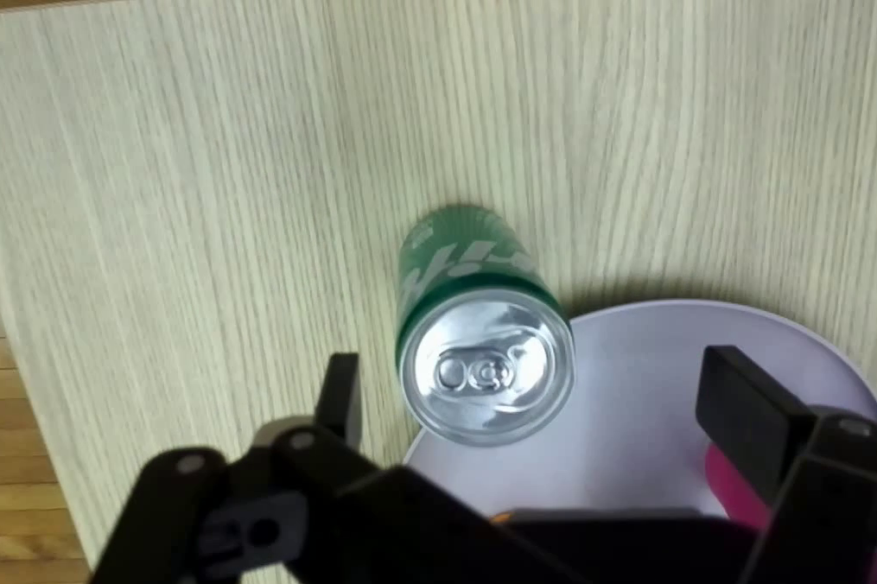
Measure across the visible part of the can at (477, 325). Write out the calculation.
True size ~ 5.2 cm
Edge pixels: (398, 325), (568, 325)
Size in the image = 568 - 398 = 170 px
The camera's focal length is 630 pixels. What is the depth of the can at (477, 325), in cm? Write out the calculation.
Distance = focal length * true size / size in the image = 630 * 5.2 / 170 = 19.3 cm
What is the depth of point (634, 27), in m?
0.263
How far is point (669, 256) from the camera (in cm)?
29.7
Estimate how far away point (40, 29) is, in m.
0.263
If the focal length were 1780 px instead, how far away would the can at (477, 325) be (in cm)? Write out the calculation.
Distance = focal length * true size / size in the image = 1780 * 5.2 / 170 = 54.4 cm
